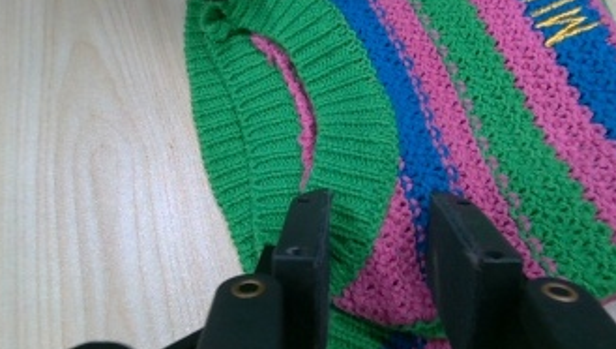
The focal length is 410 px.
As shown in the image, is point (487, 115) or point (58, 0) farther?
point (58, 0)

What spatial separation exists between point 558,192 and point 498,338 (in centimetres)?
4.1

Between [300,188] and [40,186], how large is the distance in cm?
9.4

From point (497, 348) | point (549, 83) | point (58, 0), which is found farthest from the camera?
point (58, 0)

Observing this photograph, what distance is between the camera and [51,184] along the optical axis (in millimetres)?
142

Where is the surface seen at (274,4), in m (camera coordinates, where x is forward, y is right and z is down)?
(0.143, -0.011, -0.058)

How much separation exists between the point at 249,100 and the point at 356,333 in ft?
0.272

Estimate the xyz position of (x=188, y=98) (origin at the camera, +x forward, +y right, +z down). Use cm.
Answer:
(15.1, -4.3, -2.7)

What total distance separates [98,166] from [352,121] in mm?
88

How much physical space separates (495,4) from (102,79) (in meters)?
0.141

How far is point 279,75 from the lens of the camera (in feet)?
0.450

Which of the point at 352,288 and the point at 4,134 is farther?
the point at 4,134

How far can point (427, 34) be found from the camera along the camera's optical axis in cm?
12.9

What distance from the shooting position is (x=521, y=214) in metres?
0.088

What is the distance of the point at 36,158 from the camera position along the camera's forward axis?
147 mm

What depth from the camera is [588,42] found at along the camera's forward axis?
113mm

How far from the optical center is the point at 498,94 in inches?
4.54

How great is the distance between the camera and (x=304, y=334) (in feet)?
0.229

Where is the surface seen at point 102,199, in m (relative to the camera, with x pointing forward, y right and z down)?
(0.137, -0.067, 0.008)

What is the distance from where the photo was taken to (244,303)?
0.063 m

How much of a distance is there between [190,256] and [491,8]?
4.79 inches

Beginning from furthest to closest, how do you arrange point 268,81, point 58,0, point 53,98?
1. point 58,0
2. point 53,98
3. point 268,81

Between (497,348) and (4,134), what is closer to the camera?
(497,348)
